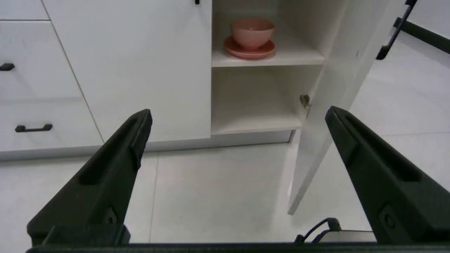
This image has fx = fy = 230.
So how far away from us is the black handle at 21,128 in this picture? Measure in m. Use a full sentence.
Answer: From where the picture was taken, the black handle at 21,128 is about 0.731 meters away.
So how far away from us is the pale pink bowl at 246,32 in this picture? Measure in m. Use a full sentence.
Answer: From where the picture was taken, the pale pink bowl at 246,32 is about 0.701 meters away.
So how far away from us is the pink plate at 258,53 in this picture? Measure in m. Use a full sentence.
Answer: From where the picture was taken, the pink plate at 258,53 is about 0.723 meters away.
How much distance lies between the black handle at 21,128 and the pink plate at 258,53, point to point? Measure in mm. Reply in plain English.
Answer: Straight-line distance, the black handle at 21,128 to the pink plate at 258,53: 786 millimeters.
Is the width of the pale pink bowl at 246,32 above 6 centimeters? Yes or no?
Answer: Yes.
